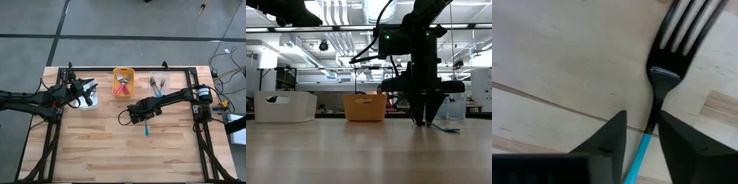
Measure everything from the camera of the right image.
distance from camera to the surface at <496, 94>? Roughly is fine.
9 cm

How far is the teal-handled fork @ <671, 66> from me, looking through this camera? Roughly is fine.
9 cm

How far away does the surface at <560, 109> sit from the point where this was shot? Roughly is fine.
9 cm

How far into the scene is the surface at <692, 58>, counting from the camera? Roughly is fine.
8 cm

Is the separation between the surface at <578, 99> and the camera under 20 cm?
Yes

